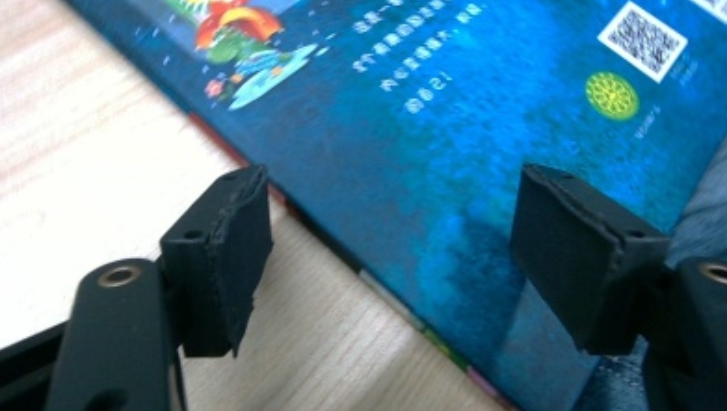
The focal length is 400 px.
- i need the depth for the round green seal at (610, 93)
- About 12.8 cm.
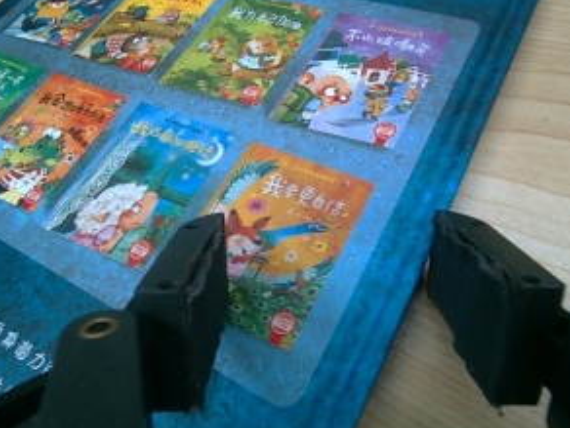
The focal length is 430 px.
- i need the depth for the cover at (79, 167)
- About 14.3 cm.
